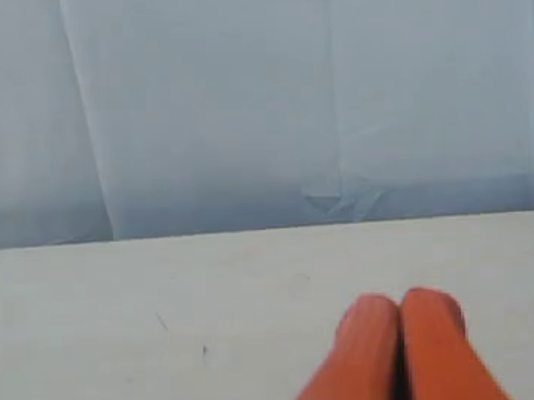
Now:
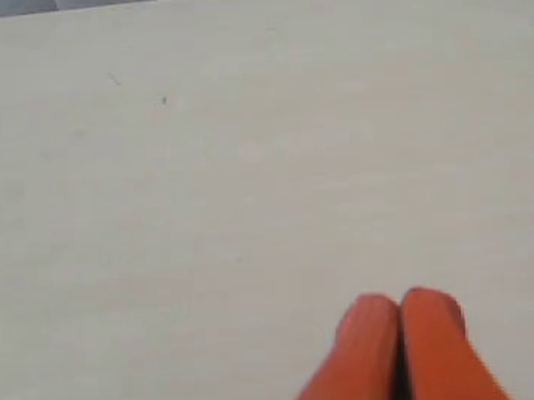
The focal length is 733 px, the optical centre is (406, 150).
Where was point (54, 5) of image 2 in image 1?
[111, 235]
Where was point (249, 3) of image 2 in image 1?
[284, 249]
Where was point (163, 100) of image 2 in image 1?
[206, 355]
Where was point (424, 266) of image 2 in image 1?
out of view
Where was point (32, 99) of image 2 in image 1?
[92, 346]
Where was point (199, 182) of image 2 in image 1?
out of view
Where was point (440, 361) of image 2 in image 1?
on the gripper
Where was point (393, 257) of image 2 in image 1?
out of view
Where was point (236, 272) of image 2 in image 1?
out of view
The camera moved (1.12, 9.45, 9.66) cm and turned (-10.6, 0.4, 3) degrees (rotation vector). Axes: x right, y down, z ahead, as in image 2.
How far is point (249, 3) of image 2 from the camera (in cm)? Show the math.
In image 1: (284, 249)
Lens distortion: small
Corrected for the turn = (284, 249) rotated by (10.6, -0.4, -3) degrees = (282, 119)
Shift in y = 119 - 3 = 116 px
Pixels from centre = 119 - 150 = -31 px
Depth = (focal length * move down - pixels from centre * move ahead) / shift = (733 * 9.45 - (-31) * 9.66) / 116 = (6926.85 - (-299.46)) / 116 = 7226.31 / 116 = 62.3 cm
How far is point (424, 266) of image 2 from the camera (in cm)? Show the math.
In image 1: out of view, so can't triangulate
Estimated depth: about 36.8 cm
